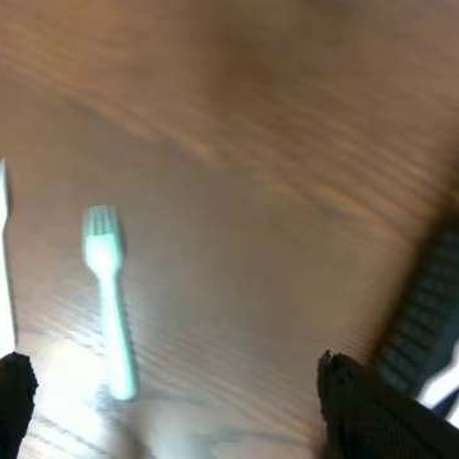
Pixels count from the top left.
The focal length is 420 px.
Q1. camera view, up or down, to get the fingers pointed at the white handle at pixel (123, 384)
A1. down

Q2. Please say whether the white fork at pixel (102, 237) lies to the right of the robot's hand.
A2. no

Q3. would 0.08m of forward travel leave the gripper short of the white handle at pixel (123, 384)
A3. yes

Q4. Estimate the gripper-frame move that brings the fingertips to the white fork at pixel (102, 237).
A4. 0.055m left, 0.076m down, 0.219m forward

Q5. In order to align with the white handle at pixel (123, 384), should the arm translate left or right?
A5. left

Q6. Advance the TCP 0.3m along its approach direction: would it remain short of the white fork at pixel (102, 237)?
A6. no

